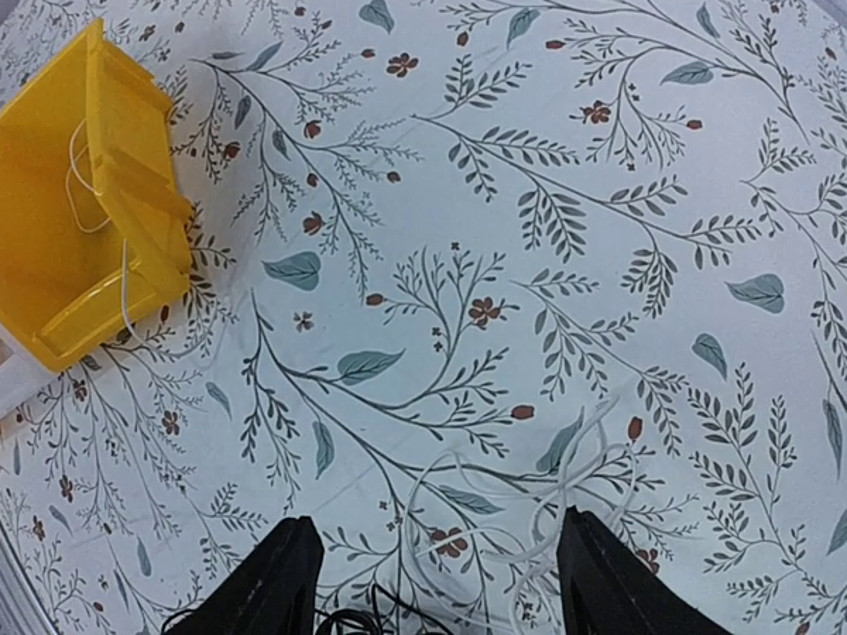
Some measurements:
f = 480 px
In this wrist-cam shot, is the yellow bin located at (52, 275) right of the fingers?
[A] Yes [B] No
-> B
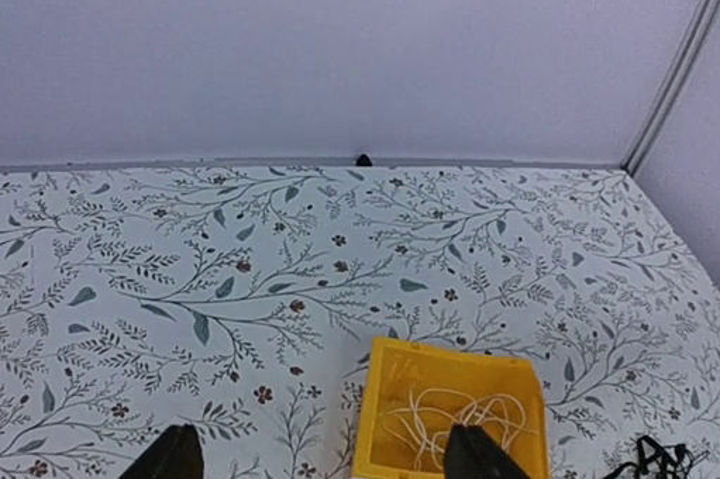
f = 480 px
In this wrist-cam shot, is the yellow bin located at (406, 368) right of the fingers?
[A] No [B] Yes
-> B
